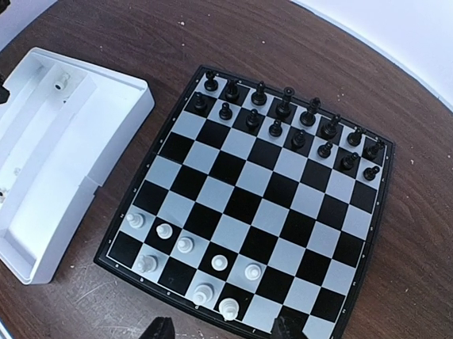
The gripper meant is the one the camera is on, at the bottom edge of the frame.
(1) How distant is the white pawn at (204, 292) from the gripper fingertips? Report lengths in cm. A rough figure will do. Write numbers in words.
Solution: seventeen centimetres
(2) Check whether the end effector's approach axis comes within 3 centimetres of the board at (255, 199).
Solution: no
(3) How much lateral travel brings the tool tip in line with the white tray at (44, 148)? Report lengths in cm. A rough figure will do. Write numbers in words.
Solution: twenty-four centimetres left
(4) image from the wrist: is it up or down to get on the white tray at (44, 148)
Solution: up
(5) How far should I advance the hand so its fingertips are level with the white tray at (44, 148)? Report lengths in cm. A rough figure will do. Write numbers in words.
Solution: twenty-four centimetres
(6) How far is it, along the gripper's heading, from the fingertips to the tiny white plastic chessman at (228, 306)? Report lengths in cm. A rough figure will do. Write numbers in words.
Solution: twelve centimetres
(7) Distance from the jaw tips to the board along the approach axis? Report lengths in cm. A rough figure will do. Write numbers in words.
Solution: nineteen centimetres
